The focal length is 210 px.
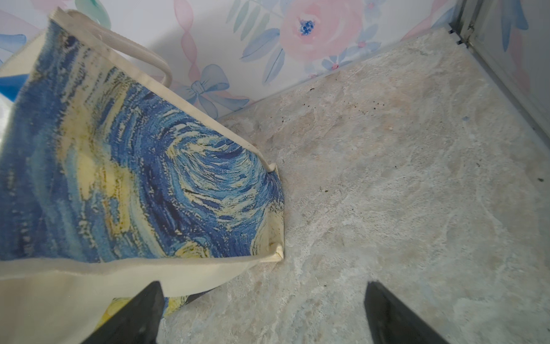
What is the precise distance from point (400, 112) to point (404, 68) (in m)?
0.09

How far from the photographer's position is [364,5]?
1.203ft

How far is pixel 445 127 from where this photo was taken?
0.996ft

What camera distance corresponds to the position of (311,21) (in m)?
0.38

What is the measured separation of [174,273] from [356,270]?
0.22m

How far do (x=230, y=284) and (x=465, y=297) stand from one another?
0.30 m

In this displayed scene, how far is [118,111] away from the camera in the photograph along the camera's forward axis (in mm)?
164

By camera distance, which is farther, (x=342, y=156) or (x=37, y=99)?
(x=342, y=156)

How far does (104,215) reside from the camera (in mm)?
144

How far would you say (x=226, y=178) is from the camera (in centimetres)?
24.5

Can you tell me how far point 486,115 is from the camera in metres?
0.29

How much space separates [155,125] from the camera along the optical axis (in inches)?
7.43

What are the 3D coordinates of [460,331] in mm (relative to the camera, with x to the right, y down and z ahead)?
(189, 152, 216)

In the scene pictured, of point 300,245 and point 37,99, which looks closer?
point 37,99

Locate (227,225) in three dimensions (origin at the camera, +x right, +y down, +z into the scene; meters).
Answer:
(-0.053, 0.055, 0.228)

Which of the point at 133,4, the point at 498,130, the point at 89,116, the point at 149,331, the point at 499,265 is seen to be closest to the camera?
the point at 149,331

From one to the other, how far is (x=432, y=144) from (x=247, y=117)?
13.54 inches

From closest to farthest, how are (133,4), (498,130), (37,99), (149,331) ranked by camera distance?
1. (149,331)
2. (37,99)
3. (498,130)
4. (133,4)

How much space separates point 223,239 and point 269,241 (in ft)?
0.30

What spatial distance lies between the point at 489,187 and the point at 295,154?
10.12 inches

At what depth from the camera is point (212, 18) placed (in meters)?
0.36

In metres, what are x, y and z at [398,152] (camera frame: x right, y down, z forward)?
(0.183, -0.027, 0.314)

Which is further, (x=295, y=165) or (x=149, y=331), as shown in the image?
(x=295, y=165)
